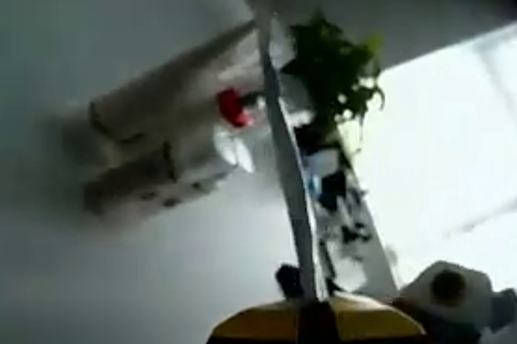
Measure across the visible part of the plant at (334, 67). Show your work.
Real size ≈ 32.8 cm
Edges: (316, 14), (352, 120)
Size in pixels = sqrt((352 - 316)^2 + (120 - 14)^2) = 112 px
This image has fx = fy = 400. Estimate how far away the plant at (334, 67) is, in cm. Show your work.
Depth = focal length * real size / size in pixels = 400 * 32.8 / 112 = 117.1 cm
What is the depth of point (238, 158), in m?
0.286
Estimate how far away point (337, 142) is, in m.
1.191
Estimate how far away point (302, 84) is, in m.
1.079
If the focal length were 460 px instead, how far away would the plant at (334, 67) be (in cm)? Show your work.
Depth = focal length * real size / size in pixels = 460 * 32.8 / 112 = 134.7 cm
